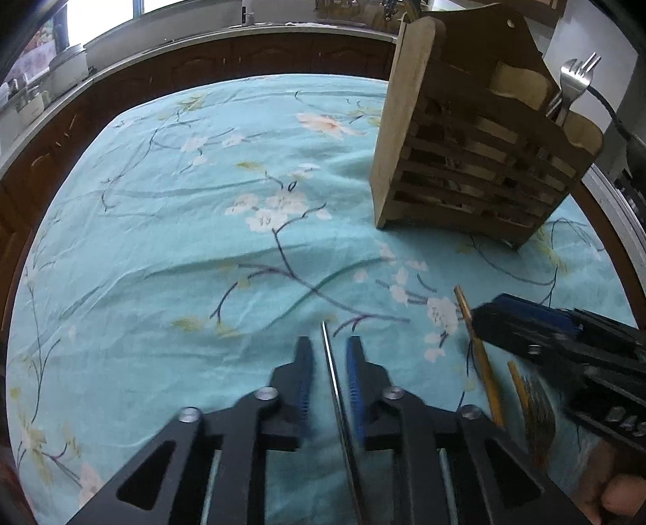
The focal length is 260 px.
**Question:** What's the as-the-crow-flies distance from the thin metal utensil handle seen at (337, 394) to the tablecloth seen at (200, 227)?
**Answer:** Somewhere around 12.3 cm.

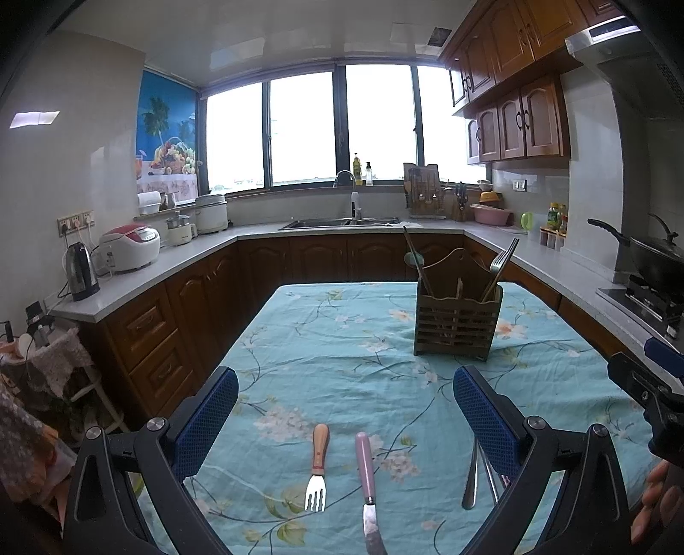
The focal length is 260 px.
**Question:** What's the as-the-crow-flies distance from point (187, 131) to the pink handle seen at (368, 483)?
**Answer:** Somewhere around 238.1 cm.

